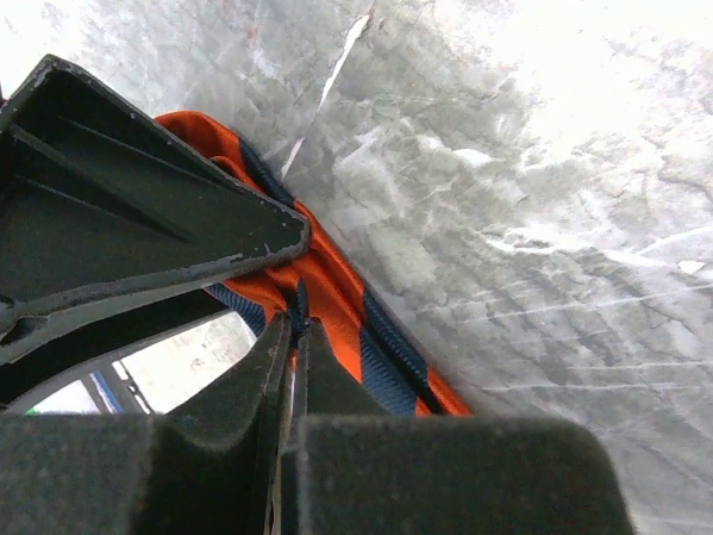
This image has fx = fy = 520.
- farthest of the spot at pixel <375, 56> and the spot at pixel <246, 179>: the spot at pixel <246, 179>
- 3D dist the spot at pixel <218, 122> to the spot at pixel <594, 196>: 4.6 inches
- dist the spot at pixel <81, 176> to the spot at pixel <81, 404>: 17.2 inches
